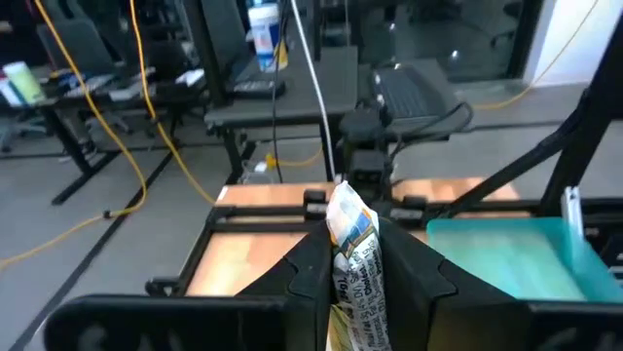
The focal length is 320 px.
Q: The point at 504,147 — depth?
[1] 112 centimetres
[2] 231 centimetres
[3] 161 centimetres
A: 2
Q: Could you check which is nearer to the camera, the blue-and-white granola bar seen at 351,239 or the point at 185,208?
[1] the blue-and-white granola bar seen at 351,239
[2] the point at 185,208
A: 1
Q: checking depth order, the point at 544,125 or the point at 229,268 nearer the camera?
[1] the point at 229,268
[2] the point at 544,125
A: 1
Q: Which would the camera see as farther away: the point at 124,29 or the point at 343,128?
[1] the point at 124,29
[2] the point at 343,128
A: 1
Q: Is the separation between the point at 21,216 and the camera under 500 centimetres?
[1] No
[2] Yes
A: 2
